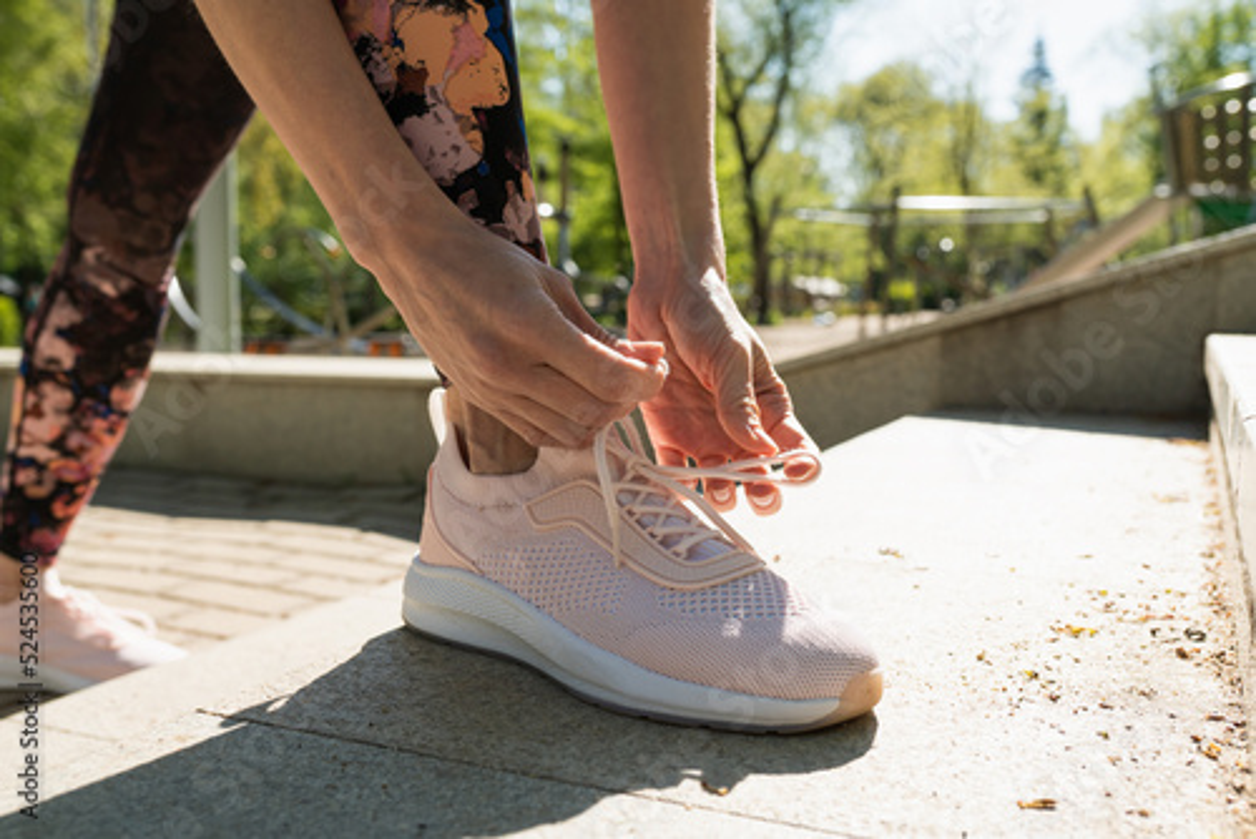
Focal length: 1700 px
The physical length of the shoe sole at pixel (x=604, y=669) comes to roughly 10 in.
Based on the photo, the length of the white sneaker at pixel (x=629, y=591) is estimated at 10 in.
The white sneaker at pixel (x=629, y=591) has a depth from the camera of 35 in.
